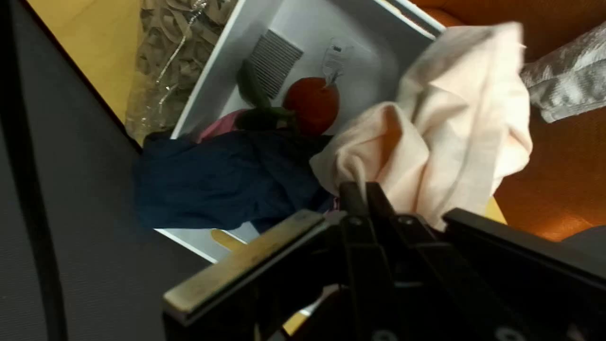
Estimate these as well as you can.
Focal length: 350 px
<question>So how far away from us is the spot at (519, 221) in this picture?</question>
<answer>About 0.756 m from the camera.</answer>
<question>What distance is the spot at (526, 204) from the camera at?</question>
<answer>That's 0.754 m.</answer>
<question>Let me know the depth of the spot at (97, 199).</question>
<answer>The depth is 0.568 m.</answer>
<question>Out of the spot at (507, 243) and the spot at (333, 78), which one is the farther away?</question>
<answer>The spot at (333, 78) is more distant.</answer>
